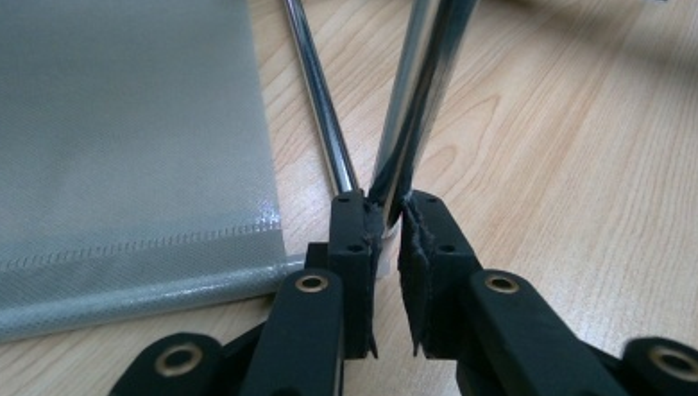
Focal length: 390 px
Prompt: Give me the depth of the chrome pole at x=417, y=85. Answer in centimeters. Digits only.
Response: 7.1

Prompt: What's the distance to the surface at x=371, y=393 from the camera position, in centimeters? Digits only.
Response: 10.9

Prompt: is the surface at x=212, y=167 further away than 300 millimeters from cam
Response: Nope.

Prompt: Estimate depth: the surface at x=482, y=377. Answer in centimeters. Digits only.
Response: 6.8

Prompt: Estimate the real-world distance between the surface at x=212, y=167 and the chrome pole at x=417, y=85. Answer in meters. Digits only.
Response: 0.105

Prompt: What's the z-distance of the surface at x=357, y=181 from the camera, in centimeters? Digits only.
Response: 15.0

